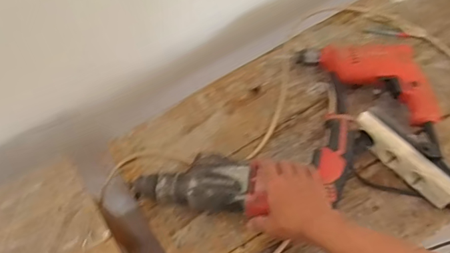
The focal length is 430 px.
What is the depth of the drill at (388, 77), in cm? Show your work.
Endpoints: (297, 55), (441, 152)
Real span ≈ 30.8 cm
Span in pixels = sqrt((441 - 297)^2 + (152 - 55)^2) = 174 px
Distance = focal length * real span / span in pixels = 430 * 30.8 / 174 = 76.1 cm
